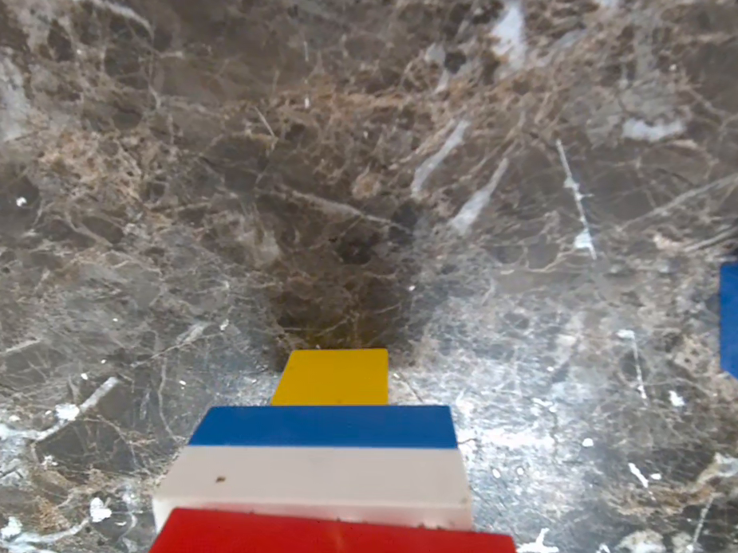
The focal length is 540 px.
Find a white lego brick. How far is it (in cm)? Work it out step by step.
Location: (400, 488)
Opposite edges: (158, 487), (469, 488)
Span in the image = sqrt((469 - 158)^2 + (488 - 487)^2) = 311 px
Real span: about 6.2 cm
Depth = focal length * real span / span in the image = 540 * 6.2 / 311 = 10.8 cm
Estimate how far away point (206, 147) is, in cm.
16.1
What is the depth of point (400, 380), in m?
0.178
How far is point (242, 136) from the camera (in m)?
0.160
